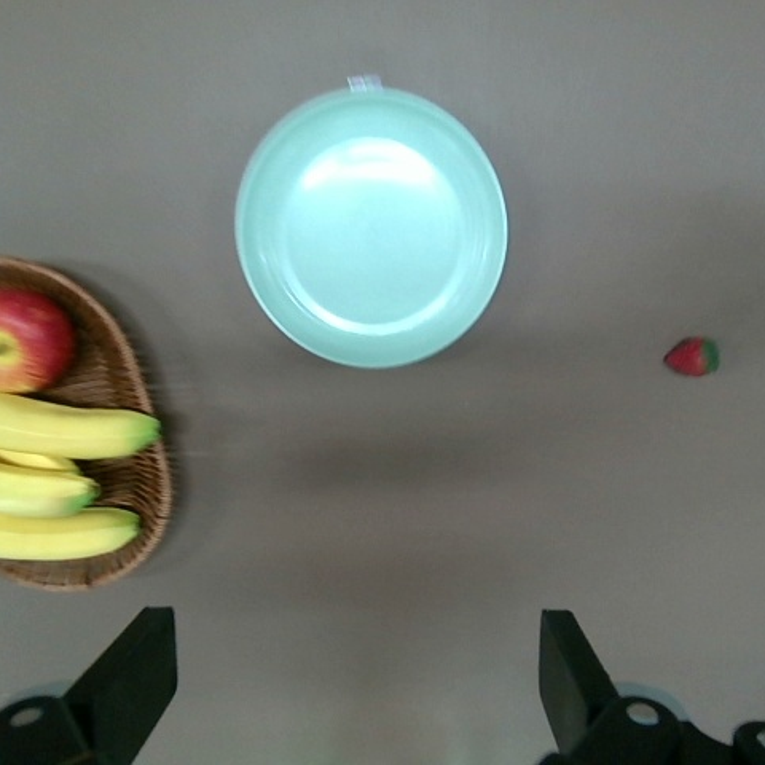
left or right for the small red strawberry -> right
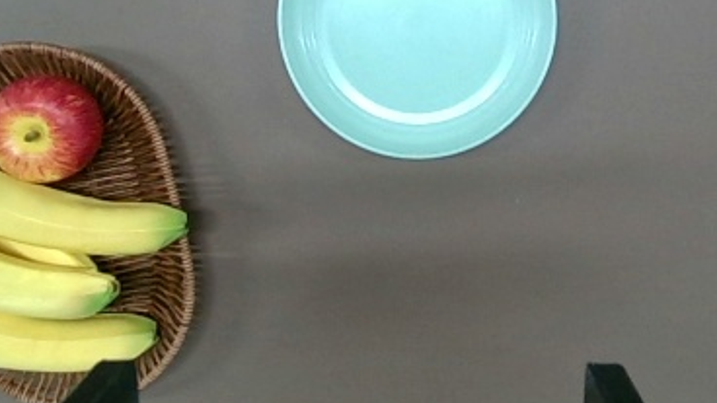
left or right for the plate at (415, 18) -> right
